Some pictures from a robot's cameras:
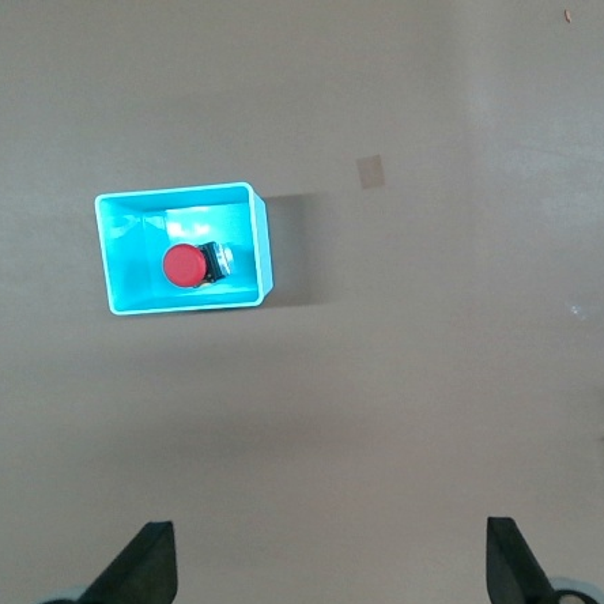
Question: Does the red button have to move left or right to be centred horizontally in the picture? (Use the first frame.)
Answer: Right.

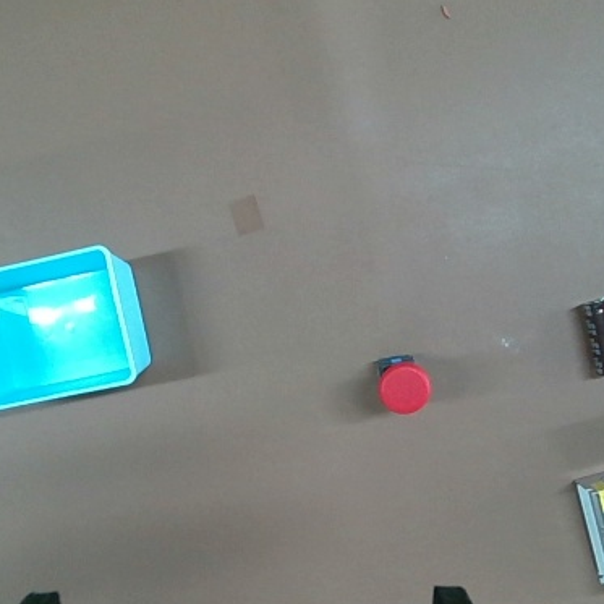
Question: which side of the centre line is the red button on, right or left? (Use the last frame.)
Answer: Right.

